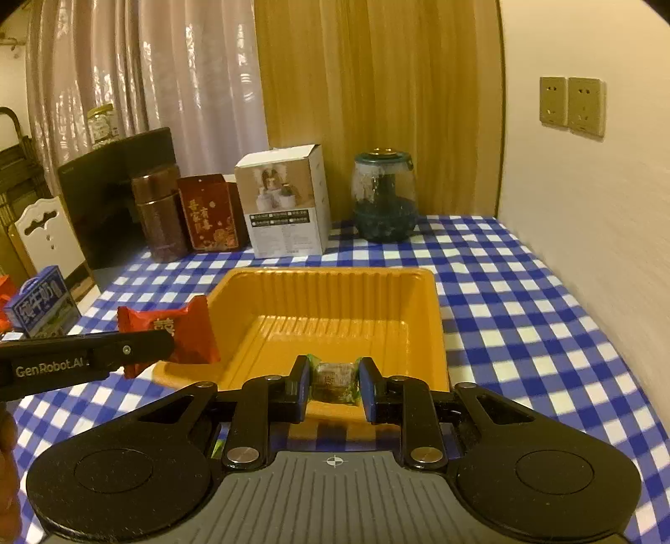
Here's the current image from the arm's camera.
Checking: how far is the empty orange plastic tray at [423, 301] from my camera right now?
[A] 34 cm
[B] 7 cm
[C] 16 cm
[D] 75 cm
A
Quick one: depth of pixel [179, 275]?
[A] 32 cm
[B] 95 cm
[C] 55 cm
C
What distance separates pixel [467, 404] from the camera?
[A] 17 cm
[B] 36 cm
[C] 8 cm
C
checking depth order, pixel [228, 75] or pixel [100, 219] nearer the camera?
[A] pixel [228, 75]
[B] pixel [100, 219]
B
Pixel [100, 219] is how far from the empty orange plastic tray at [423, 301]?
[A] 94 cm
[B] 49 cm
A
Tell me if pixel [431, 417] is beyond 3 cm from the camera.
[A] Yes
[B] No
A
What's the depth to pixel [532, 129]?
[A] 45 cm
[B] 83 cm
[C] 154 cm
A
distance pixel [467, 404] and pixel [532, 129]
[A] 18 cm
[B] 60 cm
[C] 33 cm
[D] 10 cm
B
